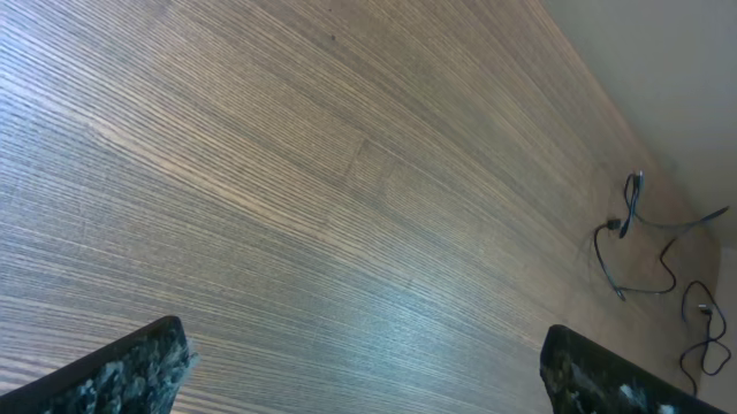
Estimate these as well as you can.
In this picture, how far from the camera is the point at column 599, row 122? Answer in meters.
~0.528 meters
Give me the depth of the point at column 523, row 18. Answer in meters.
~0.427 meters
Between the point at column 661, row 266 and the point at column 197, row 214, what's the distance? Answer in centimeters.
~76.1 centimeters
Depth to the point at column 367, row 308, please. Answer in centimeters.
~32.0 centimeters
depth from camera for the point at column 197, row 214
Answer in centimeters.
~24.5 centimeters
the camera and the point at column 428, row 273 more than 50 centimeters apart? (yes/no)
No
